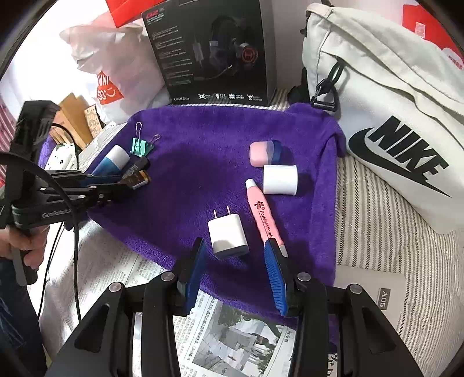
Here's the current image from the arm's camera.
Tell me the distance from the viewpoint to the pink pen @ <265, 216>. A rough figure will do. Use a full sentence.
The estimated depth of the pink pen @ <265, 216> from the camera is 0.15m.
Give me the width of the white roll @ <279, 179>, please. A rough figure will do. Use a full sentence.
From the image, the width of the white roll @ <279, 179> is estimated at 0.03m.
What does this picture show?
A gripper's dark fingers reach towards a purple-lined tray of small items, including a white plug and a pink pen-like object, on a striped cloth.
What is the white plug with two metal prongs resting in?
A purple and black tray
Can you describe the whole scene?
A black tray with a purple inside sits on a striped cloth, holding a white two-pronged plug, a pink pen-like object and other small items. Bags and a black box stand behind and beside it, and a hand holds a black device at the left. Dark gripper fingers reach in from the bottom edge.
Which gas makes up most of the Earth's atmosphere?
Nitrogen
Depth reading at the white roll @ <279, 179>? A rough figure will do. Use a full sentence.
The white roll @ <279, 179> sits 0.16m from the camera.
